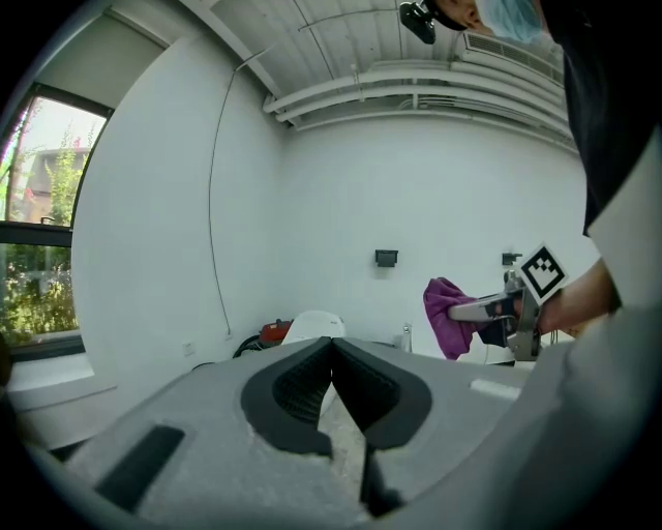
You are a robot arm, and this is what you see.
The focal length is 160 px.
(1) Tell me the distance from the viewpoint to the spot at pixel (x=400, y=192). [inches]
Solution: 46.4 in
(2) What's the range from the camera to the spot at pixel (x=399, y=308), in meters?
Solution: 1.205 m
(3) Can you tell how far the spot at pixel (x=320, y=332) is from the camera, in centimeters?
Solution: 107.3 cm
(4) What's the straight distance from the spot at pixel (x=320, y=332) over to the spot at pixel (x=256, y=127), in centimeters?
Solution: 187.7 cm
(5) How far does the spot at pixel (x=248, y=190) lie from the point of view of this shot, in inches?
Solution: 46.7 in
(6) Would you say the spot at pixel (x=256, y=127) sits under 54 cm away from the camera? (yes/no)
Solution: no
